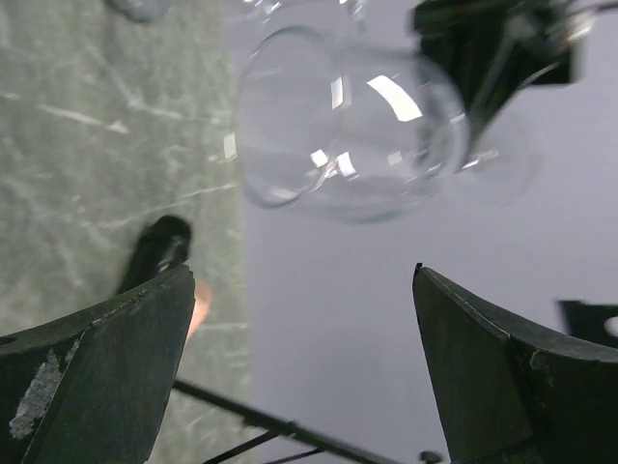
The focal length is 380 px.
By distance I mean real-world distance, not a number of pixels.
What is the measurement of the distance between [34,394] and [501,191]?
0.631m

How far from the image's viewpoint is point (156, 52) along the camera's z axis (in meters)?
0.436

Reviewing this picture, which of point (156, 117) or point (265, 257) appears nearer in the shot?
point (156, 117)

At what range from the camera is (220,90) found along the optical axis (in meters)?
0.598

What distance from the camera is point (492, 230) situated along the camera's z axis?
0.594 m

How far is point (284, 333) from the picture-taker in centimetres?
65.1

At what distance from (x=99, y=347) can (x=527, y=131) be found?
642 mm

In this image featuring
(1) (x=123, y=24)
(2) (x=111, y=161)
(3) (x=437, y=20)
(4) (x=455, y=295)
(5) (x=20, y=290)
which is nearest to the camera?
(4) (x=455, y=295)

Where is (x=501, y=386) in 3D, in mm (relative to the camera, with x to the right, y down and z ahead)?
(38, 32, 77)

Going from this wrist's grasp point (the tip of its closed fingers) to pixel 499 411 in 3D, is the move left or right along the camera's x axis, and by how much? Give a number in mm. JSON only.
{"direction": "right", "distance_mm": 43}

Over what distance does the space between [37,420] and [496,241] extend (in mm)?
623

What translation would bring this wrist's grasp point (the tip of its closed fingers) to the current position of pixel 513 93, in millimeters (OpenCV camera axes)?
(130, -105, 89)

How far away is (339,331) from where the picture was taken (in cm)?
63.8

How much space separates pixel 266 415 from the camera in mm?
397

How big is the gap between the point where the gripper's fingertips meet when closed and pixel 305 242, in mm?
494

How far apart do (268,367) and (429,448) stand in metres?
0.295

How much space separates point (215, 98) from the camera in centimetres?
57.8

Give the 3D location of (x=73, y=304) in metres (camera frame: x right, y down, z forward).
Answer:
(-0.199, 0.061, 0.308)

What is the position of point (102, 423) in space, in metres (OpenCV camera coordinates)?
(-0.050, 0.045, 0.088)

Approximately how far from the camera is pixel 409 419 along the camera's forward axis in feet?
2.041

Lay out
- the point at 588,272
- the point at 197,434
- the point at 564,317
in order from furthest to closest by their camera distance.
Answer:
the point at 588,272 → the point at 197,434 → the point at 564,317

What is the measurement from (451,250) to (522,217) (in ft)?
0.389

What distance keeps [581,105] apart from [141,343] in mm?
664

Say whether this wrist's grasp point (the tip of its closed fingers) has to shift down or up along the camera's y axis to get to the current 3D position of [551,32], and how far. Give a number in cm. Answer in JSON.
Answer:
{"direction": "up", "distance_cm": 14.2}

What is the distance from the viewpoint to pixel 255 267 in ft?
2.152

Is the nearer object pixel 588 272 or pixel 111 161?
pixel 111 161
